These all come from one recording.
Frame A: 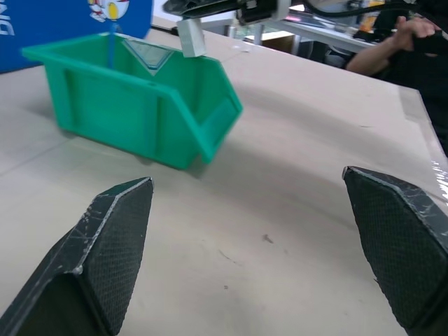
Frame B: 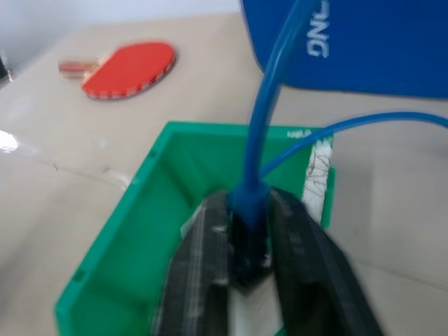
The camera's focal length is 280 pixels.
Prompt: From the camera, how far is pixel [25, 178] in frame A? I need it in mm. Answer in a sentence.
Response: Pixel [25, 178] in frame A is at a depth of 225 mm.

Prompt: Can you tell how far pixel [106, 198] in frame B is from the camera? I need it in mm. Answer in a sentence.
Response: The camera sees pixel [106, 198] in frame B at a depth of 295 mm.

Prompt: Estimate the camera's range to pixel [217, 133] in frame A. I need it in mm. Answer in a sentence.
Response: Pixel [217, 133] in frame A has a depth from the camera of 254 mm.

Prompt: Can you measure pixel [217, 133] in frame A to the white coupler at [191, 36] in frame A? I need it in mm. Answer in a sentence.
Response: The straight-line distance between pixel [217, 133] in frame A and the white coupler at [191, 36] in frame A is 99 mm.

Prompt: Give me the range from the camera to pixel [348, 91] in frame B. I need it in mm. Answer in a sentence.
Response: Pixel [348, 91] in frame B sits 287 mm from the camera.

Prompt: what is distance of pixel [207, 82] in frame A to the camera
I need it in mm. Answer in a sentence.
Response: Pixel [207, 82] in frame A has a depth from the camera of 296 mm.

